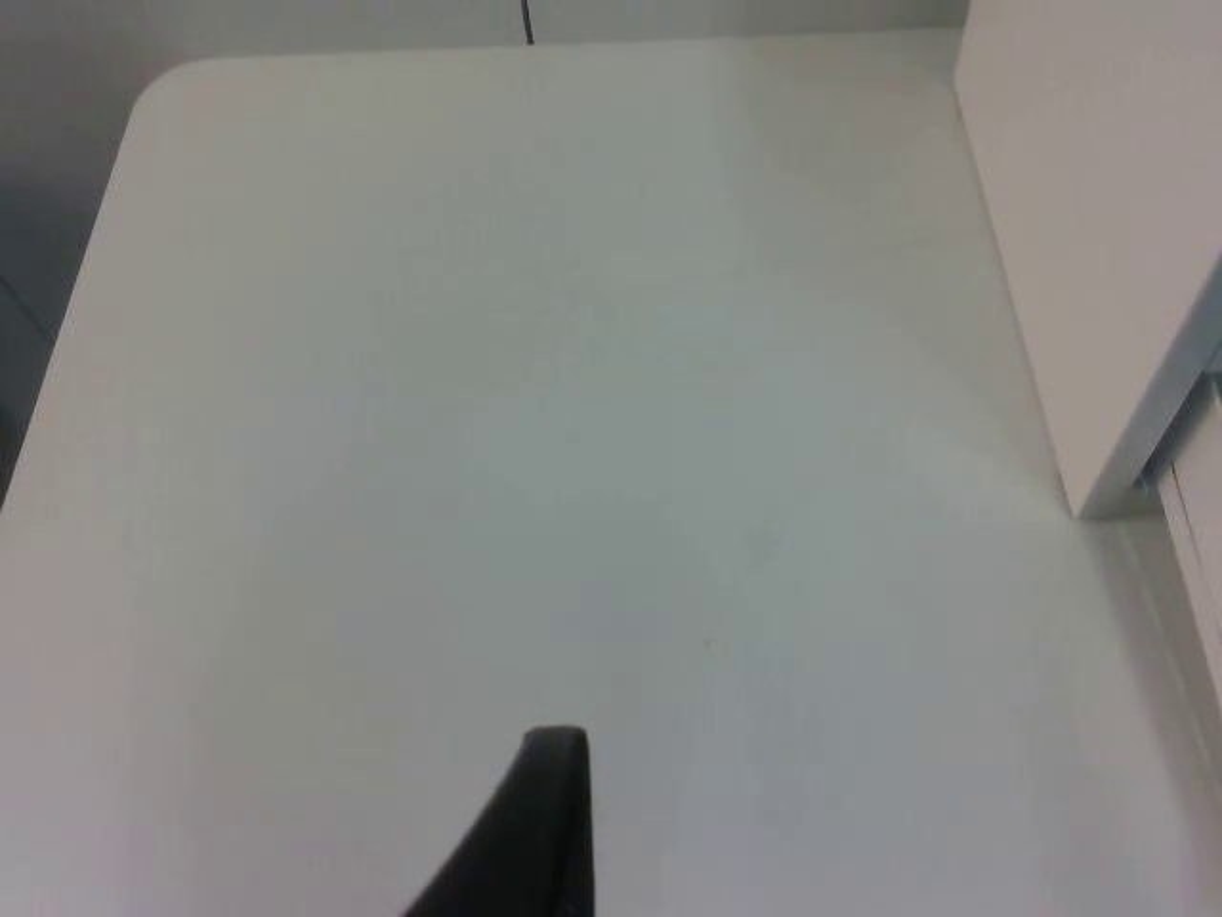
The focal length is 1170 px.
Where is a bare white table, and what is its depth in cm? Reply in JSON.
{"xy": [575, 423], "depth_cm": 51.0}
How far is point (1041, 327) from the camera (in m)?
0.492
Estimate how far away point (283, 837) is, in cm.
42.3
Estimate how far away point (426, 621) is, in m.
0.464
